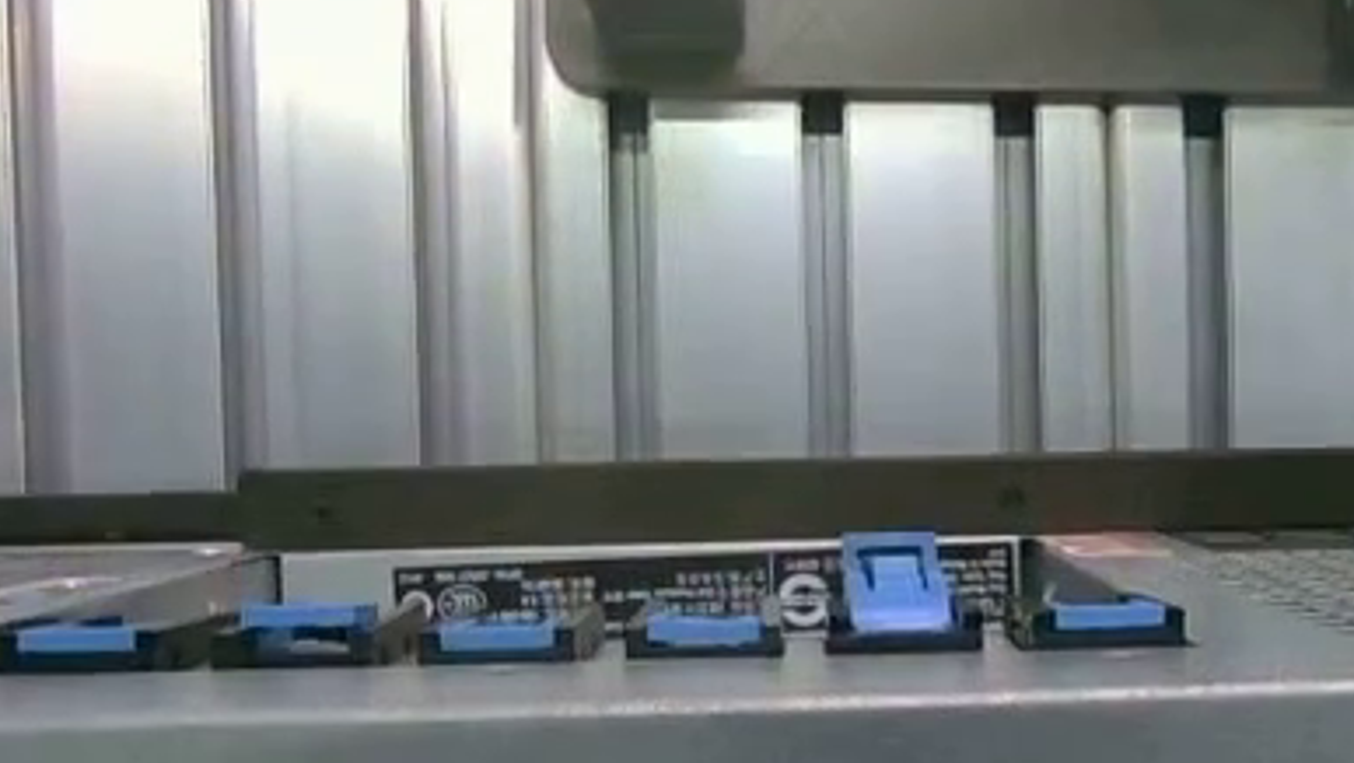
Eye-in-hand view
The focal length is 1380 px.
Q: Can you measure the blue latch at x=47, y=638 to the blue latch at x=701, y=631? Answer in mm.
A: 64mm
